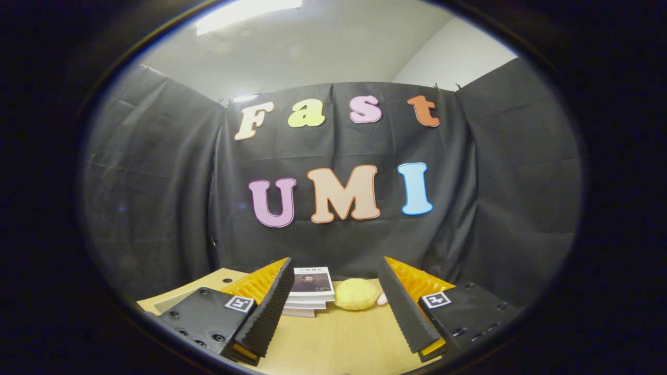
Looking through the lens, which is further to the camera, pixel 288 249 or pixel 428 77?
pixel 428 77

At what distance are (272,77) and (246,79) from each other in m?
0.446

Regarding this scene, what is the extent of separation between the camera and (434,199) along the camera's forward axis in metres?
0.872

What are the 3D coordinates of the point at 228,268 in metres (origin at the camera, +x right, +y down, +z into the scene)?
(-0.716, 0.559, 0.849)

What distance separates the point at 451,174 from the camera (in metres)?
0.852

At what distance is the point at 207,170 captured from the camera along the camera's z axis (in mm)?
921

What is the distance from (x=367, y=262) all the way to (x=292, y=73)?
2894 millimetres

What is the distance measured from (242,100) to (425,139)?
1.456 metres

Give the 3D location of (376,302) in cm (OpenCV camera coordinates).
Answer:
(15.1, 48.7, 52.6)

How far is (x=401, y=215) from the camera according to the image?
88.7cm

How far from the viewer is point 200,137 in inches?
33.51

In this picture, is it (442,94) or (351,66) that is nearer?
(442,94)

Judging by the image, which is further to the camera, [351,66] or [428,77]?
[351,66]

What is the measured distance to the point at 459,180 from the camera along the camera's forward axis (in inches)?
32.97

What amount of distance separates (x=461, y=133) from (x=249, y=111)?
152.0 centimetres

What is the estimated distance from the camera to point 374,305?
51.1 cm

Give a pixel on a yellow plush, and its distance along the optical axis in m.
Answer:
(356, 294), 0.494 m

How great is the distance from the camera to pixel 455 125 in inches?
33.72
